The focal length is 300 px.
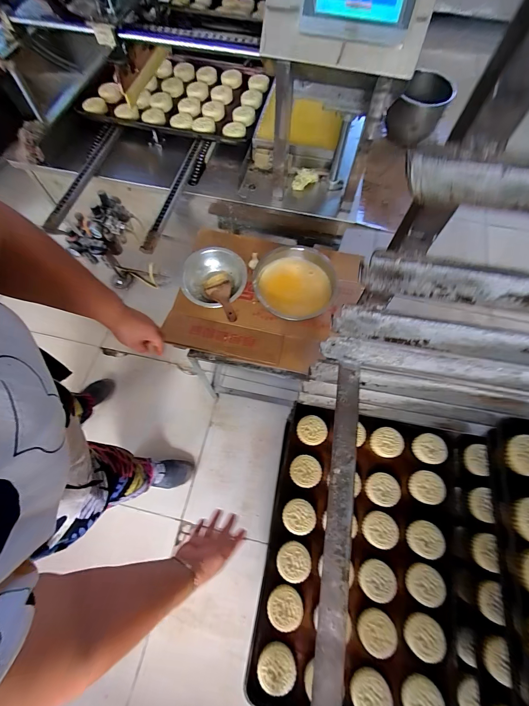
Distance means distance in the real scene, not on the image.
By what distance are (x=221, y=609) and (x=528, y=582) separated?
97.5cm

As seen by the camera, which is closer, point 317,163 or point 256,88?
point 317,163

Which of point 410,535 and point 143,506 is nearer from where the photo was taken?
point 410,535

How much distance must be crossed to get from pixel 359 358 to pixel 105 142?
3.600 ft

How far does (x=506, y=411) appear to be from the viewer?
20.35 inches

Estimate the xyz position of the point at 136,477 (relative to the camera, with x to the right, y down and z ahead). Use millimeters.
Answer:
(-357, 345, 846)

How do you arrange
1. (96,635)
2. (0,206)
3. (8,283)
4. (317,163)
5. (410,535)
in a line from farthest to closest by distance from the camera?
(317,163)
(410,535)
(8,283)
(0,206)
(96,635)

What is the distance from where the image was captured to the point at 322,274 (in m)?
0.872

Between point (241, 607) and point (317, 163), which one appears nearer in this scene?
point (317, 163)

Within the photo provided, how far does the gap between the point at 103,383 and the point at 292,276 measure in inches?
38.68

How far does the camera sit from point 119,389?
1349 millimetres

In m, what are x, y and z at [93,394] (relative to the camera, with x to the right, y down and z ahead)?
(-0.738, 0.180, 1.317)

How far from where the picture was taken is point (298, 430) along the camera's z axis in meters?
0.752

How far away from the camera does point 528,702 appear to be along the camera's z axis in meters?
0.517

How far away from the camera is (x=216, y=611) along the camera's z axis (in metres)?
1.065

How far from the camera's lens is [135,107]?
3.332 feet

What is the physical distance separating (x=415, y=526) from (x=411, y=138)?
2.206m

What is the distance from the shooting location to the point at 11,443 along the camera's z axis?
25.4 centimetres

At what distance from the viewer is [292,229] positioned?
3.314 ft

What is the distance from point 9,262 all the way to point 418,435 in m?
0.867

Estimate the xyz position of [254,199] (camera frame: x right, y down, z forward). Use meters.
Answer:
(-0.031, -0.457, 0.907)

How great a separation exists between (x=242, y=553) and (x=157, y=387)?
2.489 feet

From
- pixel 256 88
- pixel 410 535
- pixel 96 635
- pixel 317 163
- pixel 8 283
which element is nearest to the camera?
pixel 96 635
